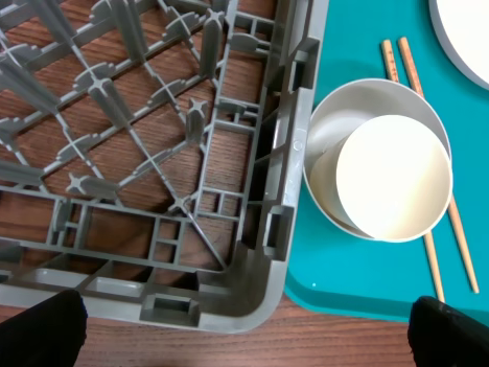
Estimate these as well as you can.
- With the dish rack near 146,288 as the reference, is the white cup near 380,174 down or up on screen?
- up
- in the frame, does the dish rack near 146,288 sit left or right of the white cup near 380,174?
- left
